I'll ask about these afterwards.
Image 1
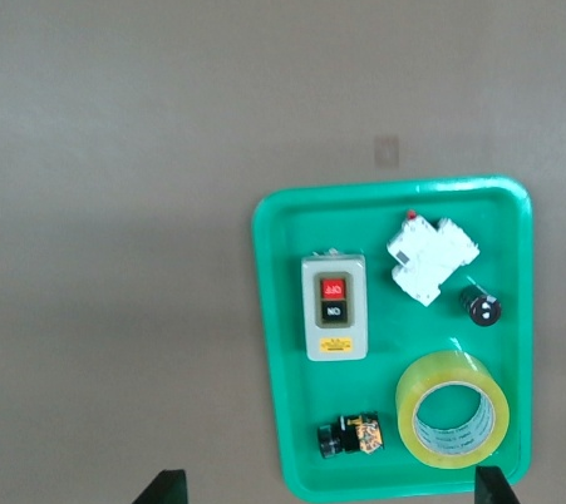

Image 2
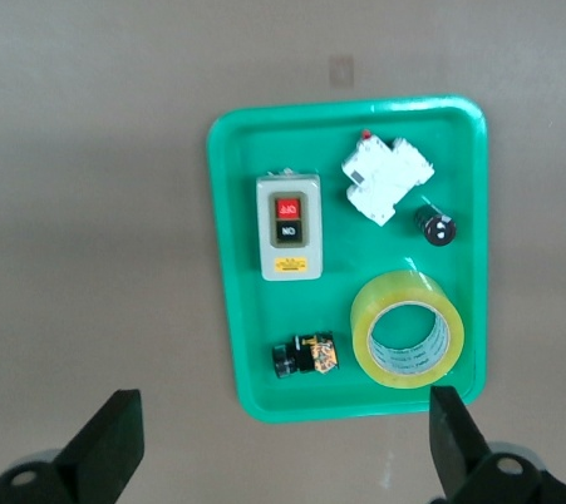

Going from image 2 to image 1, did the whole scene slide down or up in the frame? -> down
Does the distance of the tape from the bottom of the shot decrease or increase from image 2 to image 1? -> decrease
